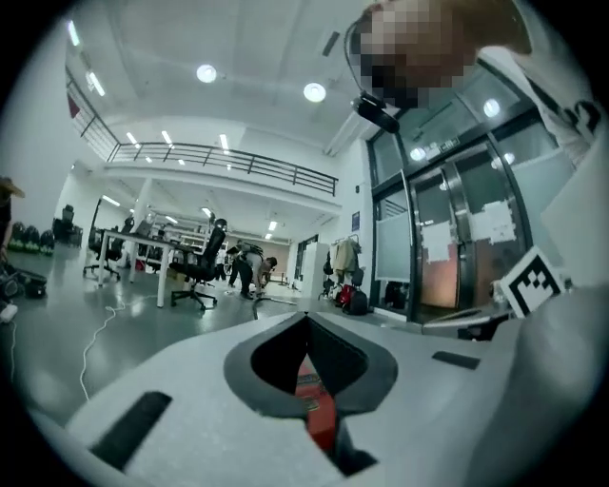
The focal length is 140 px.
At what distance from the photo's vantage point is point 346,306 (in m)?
2.541

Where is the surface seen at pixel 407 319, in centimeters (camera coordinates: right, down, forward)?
(170.9, 128.2, 190.6)

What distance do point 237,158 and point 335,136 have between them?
3.152 meters

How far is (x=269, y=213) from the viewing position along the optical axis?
4818 mm

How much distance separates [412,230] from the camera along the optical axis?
7.082ft

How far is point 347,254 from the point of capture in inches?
111.00

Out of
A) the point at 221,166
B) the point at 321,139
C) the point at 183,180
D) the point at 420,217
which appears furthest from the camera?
the point at 321,139

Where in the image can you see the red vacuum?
(320, 411)

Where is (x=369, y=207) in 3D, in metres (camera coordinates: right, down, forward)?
(1.558, -0.822, 3.214)

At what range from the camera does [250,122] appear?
12.407 ft

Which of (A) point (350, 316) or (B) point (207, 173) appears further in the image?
(B) point (207, 173)

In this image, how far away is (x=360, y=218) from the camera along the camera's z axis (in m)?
3.251

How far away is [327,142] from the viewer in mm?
4486

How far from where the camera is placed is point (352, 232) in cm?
347.2

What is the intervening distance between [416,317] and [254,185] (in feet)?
14.519

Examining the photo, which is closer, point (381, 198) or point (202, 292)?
point (202, 292)

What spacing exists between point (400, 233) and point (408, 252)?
16.91 inches

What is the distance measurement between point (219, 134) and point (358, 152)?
16.265ft
